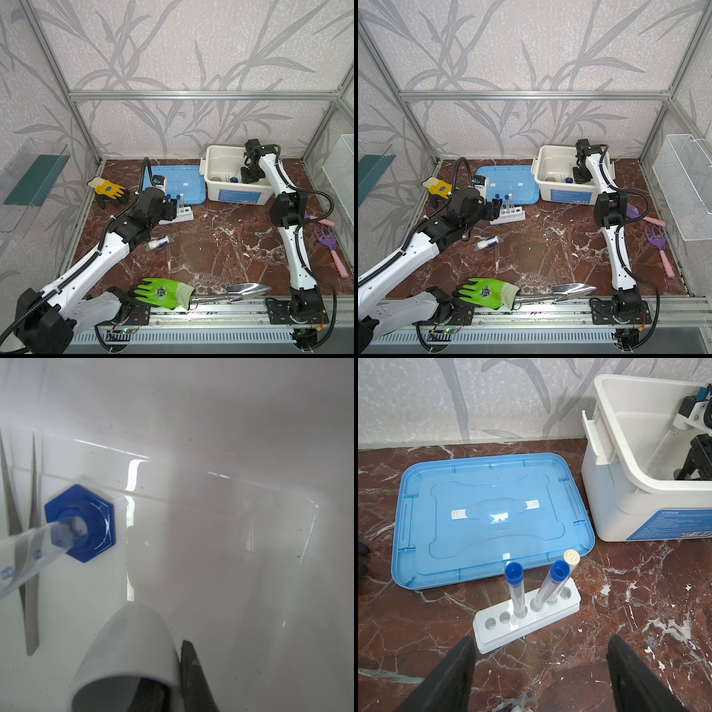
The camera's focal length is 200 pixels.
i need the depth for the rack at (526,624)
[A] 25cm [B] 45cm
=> A
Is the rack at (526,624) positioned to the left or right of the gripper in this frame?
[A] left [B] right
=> A
